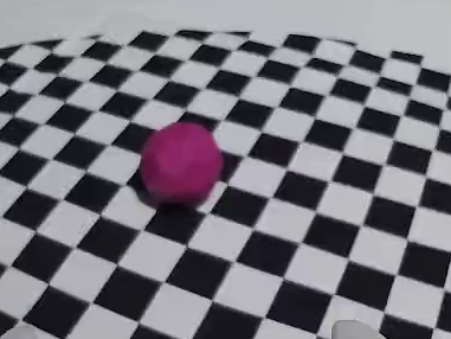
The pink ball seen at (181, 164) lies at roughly 9.8 in from the camera.
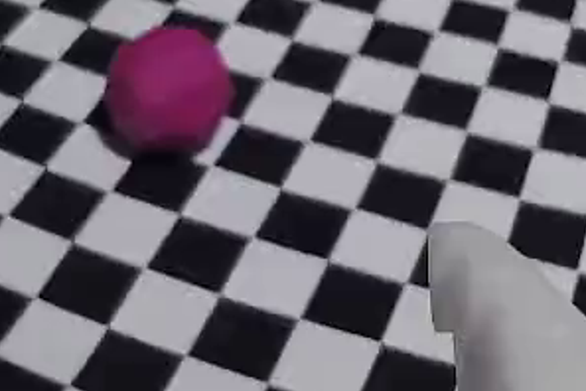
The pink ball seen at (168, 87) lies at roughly 10.7 in from the camera.
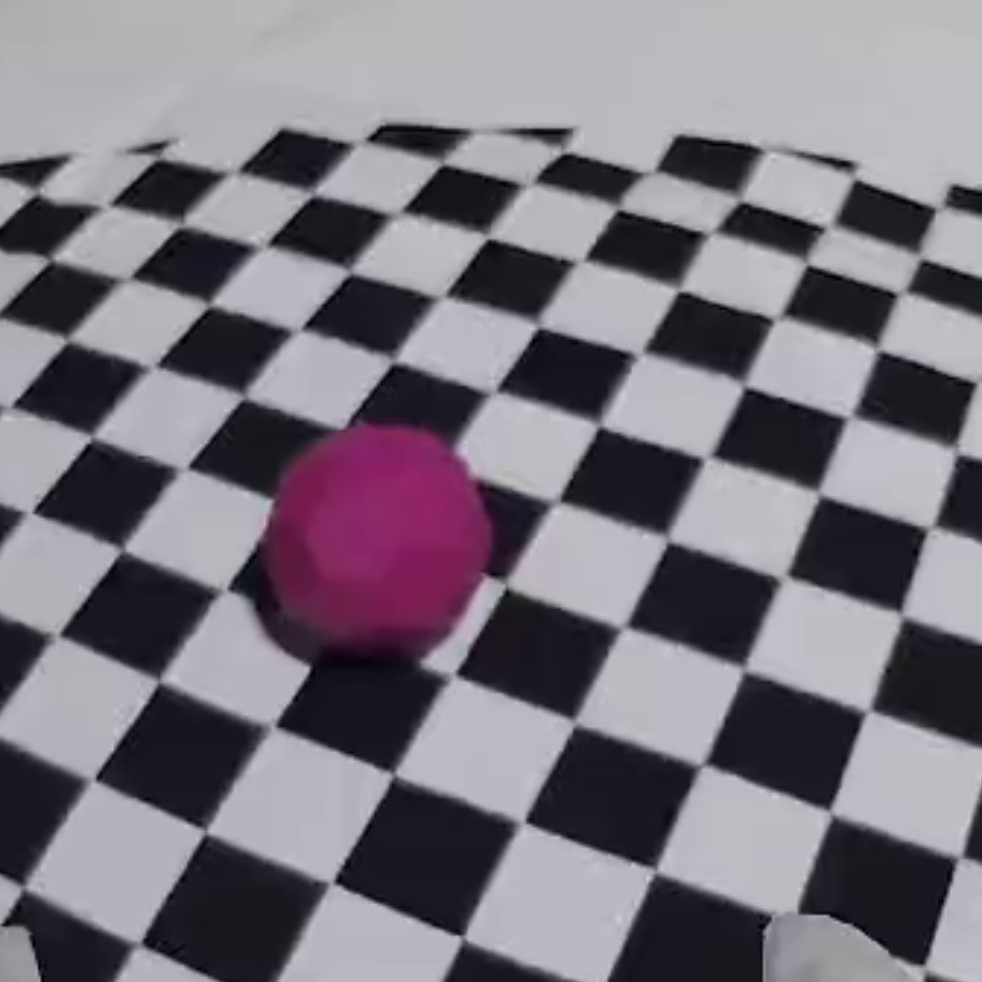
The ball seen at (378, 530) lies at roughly 8.7 in from the camera.
